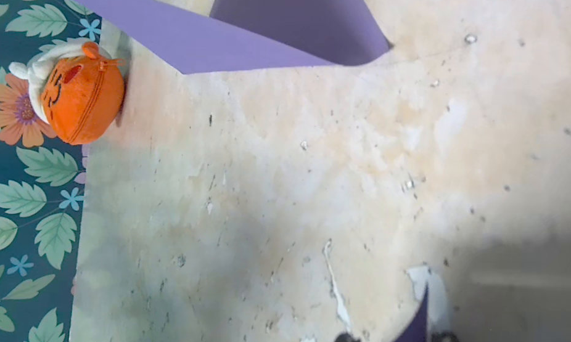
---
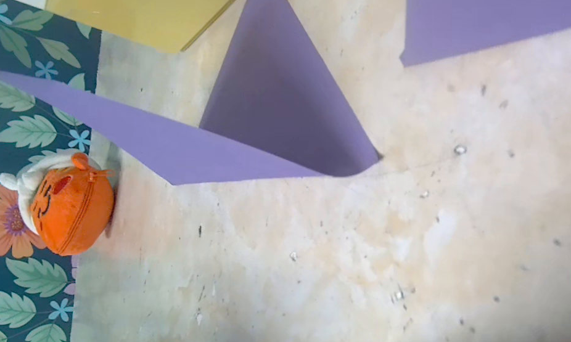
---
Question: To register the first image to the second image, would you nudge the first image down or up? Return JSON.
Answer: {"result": "down"}

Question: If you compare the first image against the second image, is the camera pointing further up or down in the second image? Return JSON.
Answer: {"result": "up"}

